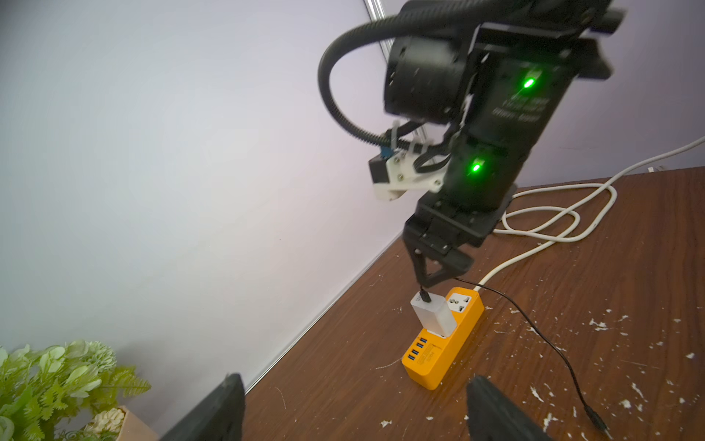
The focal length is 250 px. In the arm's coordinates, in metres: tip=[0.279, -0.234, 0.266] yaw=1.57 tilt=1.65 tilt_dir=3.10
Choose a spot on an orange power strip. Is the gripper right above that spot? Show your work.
Orange power strip: at (427, 360)
Where the gripper would land: below the image
Offset right in the image: about 0.002 m
Offset up in the image: about 0.189 m
Image right, in the arm's axes = (cos(yaw), sin(yaw)) = (cos(1.57), sin(1.57)) = (0.001, 1.000)
Image up, in the arm's axes = (-sin(yaw), cos(yaw)) = (-1.000, 0.001)
Move = offset right * image right + offset up * image up = 0.002 * (0.001, 1.000) + 0.189 * (-1.000, 0.001) = (-0.189, 0.002) m
Goal = tip + move = (0.279, -0.234) + (-0.189, 0.002) = (0.090, -0.232) m
Distance to move = sqrt((-0.189)^2 + 0.002^2) = 0.189 m
Lined up (within 0.02 m)? 0.189 >= 0.02, so no
